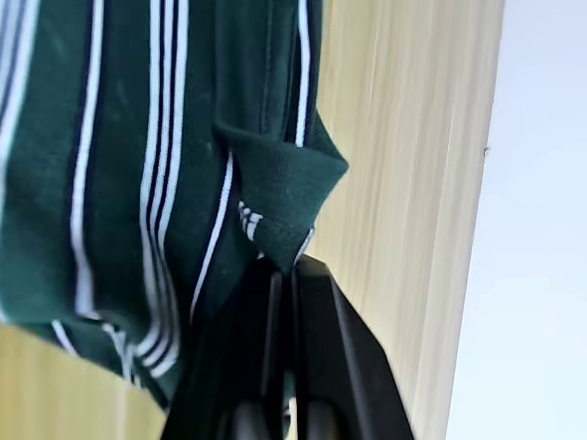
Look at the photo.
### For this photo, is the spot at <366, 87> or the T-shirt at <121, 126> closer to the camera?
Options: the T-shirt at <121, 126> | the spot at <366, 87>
the T-shirt at <121, 126>

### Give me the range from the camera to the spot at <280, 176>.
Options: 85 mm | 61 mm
85 mm

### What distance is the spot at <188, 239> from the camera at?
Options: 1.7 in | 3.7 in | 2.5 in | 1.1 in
3.7 in

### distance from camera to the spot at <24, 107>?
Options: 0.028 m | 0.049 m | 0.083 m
0.083 m

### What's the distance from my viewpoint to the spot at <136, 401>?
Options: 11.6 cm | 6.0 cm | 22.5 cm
11.6 cm

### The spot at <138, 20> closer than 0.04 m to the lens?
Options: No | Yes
No

